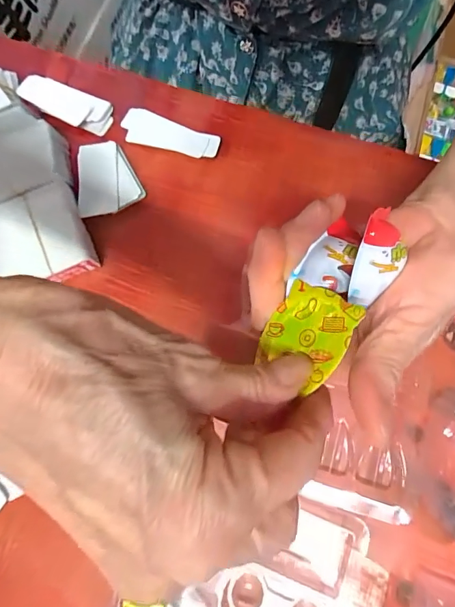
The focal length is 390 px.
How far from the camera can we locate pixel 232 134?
12.20 inches

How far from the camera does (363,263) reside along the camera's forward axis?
15.7cm

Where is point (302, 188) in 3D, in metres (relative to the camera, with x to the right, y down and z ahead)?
(0.060, -0.093, 0.295)

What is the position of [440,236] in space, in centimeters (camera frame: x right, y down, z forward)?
(9.8, -3.1, 16.6)

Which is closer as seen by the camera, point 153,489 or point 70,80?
point 153,489

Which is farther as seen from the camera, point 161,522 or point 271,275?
point 271,275

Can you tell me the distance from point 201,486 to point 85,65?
37.1 cm

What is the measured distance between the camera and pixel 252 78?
0.313 metres

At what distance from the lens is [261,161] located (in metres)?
0.302

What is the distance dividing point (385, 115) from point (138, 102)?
0.232 meters

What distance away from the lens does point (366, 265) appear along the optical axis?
15.7 cm

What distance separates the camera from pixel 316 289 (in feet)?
0.555

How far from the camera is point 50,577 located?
0.926ft

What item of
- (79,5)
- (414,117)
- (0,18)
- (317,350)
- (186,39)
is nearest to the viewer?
(317,350)

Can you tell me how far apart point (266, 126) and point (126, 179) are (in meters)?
0.121

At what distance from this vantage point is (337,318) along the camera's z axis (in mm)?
158

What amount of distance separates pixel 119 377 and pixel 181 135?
26.0 cm

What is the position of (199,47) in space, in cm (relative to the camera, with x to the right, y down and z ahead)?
(-2.4, -22.7, 32.3)

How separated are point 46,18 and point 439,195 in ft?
2.723

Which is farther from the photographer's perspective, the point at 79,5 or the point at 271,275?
the point at 79,5

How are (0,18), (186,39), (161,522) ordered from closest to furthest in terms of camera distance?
1. (161,522)
2. (186,39)
3. (0,18)

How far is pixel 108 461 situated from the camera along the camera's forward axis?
102 millimetres

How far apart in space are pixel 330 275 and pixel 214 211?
0.155 meters
